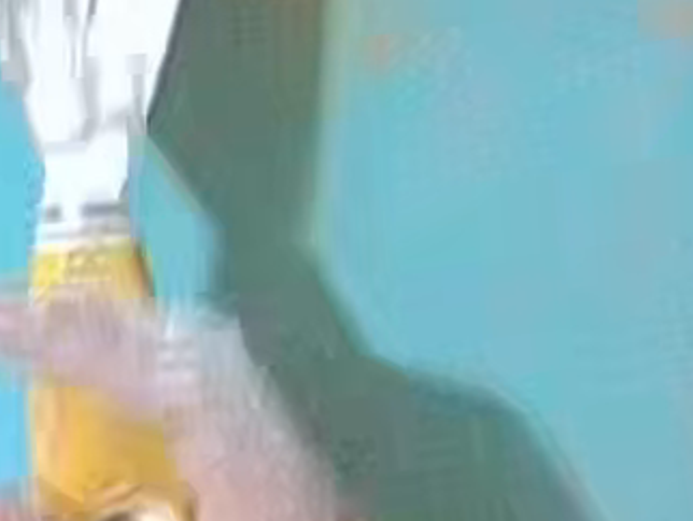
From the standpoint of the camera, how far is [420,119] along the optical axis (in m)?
0.354

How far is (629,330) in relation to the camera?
391mm

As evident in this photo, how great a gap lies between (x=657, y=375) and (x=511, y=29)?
3.96 inches

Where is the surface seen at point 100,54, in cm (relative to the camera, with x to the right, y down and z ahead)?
(-4.3, -3.6, 27.2)

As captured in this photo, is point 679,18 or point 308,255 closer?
point 308,255

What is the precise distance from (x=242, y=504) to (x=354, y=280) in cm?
10.3

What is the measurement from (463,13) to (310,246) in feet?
0.205

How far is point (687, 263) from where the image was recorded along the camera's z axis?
39.6cm

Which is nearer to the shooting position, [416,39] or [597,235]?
[416,39]

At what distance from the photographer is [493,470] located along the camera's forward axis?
0.388 m

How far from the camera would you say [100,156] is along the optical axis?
27.0 cm

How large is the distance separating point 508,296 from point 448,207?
0.029 m

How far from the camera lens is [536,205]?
37.4 cm

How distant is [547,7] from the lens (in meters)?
0.363

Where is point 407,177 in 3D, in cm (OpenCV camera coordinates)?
(1.4, -1.9, 35.5)

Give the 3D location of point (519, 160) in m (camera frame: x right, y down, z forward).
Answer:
(0.041, -0.024, 0.371)

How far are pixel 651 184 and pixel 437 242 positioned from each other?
62 mm

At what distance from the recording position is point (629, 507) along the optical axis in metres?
0.406

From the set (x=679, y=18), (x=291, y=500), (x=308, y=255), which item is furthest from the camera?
(x=679, y=18)

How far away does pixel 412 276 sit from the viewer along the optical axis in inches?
14.20

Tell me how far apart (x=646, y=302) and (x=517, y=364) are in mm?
39

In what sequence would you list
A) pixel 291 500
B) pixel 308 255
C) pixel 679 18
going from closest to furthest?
pixel 291 500
pixel 308 255
pixel 679 18

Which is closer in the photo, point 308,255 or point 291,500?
point 291,500
